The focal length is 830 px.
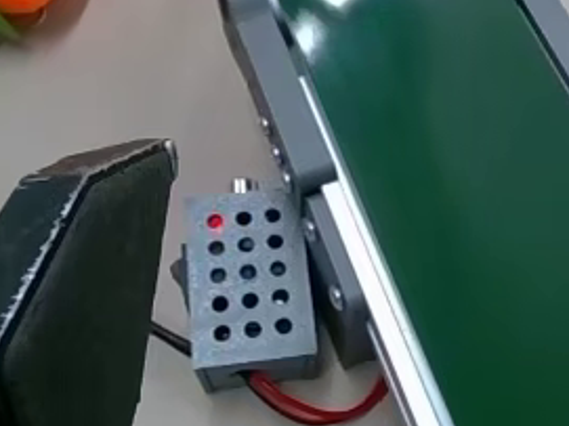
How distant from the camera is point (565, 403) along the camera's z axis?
22.3 cm

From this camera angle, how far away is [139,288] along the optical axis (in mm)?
93

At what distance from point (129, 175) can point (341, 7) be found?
0.207 meters

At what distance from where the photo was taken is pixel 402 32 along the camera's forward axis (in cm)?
27.6

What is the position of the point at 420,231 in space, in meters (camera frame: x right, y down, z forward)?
(0.040, 0.005, 0.244)

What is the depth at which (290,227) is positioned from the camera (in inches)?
11.07

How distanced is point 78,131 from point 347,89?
0.386 ft

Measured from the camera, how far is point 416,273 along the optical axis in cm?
23.8

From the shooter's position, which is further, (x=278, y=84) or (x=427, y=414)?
(x=278, y=84)

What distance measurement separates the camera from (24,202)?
75 mm

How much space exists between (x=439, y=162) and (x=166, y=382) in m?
0.117

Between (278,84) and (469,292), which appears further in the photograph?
(278,84)

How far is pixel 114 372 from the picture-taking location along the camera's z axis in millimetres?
83

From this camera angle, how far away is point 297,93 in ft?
0.853

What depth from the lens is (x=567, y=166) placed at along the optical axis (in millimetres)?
253

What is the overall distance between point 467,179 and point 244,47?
0.083 metres

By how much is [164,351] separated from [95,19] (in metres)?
0.144

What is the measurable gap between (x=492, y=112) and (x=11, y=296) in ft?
0.716

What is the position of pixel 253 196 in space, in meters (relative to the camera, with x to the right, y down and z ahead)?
(-0.010, -0.006, 0.286)

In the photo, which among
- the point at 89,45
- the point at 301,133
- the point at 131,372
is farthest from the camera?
the point at 89,45

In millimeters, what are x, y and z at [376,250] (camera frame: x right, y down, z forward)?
(27, 10, 241)

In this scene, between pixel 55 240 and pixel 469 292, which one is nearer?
pixel 55 240

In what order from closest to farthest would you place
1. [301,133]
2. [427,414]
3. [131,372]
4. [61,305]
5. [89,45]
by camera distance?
[61,305] → [131,372] → [427,414] → [301,133] → [89,45]
